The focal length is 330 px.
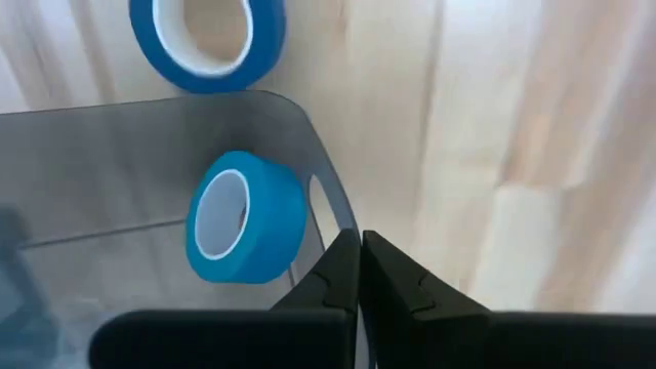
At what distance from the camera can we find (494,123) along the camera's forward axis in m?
0.169

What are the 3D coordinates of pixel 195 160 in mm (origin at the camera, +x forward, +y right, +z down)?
(191, -76, -15)

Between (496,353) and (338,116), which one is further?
(338,116)

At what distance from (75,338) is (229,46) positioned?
242 millimetres

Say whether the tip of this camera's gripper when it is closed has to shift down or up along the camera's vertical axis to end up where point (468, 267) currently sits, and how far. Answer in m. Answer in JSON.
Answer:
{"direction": "down", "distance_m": 0.033}

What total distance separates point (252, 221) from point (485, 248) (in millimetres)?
147

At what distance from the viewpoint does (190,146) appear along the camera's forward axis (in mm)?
187

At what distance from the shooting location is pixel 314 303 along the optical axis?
6.1 centimetres

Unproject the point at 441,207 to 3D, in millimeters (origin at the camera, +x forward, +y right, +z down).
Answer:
(193, 65, 12)

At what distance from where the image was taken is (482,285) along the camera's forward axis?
0.218 meters

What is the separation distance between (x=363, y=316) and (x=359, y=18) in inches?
4.96

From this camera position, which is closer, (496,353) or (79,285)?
(496,353)

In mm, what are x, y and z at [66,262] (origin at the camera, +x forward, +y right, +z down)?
(224, -177, 52)

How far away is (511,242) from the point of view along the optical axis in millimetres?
201

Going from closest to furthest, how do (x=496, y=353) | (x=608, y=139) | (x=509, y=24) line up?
(x=496, y=353), (x=509, y=24), (x=608, y=139)

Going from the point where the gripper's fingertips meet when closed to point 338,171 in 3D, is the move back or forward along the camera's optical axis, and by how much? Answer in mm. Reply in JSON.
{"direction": "forward", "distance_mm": 78}

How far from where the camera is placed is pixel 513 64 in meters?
0.155

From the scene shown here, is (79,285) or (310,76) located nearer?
(310,76)

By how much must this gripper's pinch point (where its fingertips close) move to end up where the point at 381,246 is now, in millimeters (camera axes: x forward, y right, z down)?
(-20, 4, -2)

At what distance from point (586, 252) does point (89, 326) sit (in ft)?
1.110

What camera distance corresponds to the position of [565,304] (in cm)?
22.0

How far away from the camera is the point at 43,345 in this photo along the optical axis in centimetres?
24.5

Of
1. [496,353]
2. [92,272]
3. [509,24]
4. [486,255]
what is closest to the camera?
[496,353]

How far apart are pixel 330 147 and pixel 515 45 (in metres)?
0.099

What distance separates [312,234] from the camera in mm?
207

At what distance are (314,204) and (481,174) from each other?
95 millimetres

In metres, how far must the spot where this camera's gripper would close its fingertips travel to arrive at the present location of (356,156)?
0.081
